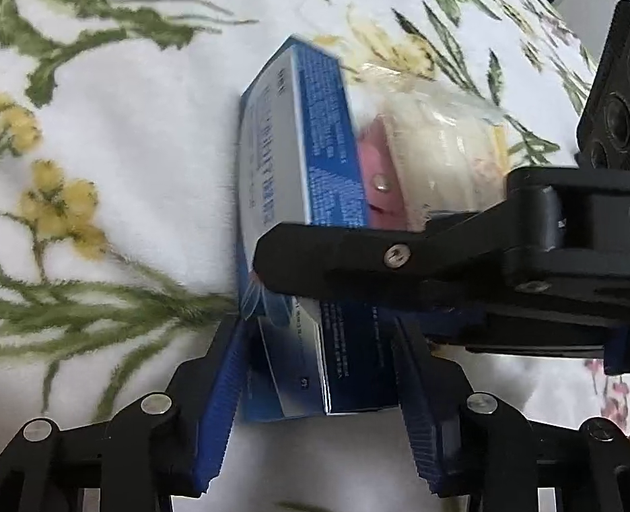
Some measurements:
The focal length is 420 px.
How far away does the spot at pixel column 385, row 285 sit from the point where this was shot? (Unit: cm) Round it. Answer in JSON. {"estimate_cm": 9}
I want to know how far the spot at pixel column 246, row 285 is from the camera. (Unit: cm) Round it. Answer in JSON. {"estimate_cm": 14}
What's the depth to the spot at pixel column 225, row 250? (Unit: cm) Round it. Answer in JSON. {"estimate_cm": 15}
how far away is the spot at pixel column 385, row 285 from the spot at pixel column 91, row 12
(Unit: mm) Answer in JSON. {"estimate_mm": 192}
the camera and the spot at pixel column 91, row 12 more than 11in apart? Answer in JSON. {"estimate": false}
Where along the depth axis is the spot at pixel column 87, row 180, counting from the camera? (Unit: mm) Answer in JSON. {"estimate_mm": 132}
